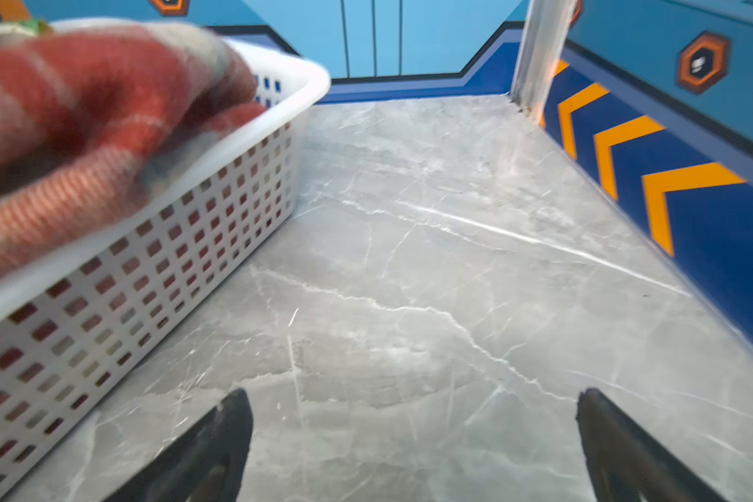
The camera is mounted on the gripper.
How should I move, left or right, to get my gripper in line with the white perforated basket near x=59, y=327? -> Left.
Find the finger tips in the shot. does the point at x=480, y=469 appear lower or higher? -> Lower.
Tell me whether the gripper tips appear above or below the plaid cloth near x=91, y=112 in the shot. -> Below.
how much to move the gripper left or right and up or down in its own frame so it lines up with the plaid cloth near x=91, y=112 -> Left by 105 millimeters / up by 68 millimeters.
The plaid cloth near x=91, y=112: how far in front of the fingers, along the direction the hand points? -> Approximately 51 millimeters.
